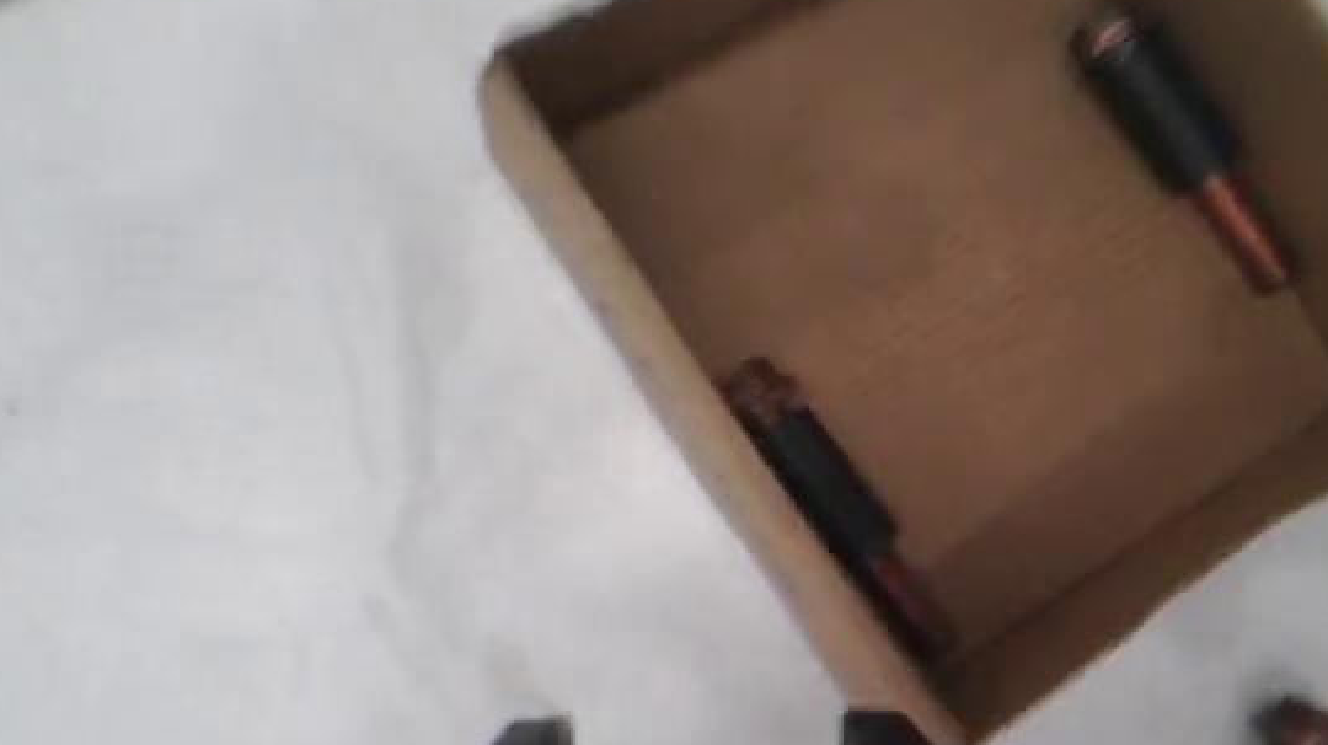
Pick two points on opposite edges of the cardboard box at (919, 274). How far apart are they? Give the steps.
Real size ≈ 17.2 cm
Endpoints: (677, 438), (1315, 7)
Apparent size = √((1315 − 677)² + (438 − 7)²) = 770 px
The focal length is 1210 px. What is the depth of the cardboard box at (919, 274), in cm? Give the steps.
Depth = focal length × real size / apparent size = 1210 × 17.2 / 770 = 27.0 cm
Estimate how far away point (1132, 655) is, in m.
0.285
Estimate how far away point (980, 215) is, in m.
0.298
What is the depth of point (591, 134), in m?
0.286
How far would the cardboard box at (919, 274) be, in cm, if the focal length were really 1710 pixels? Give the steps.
Depth = focal length × real size / apparent size = 1710 × 17.2 / 770 = 38.2 cm
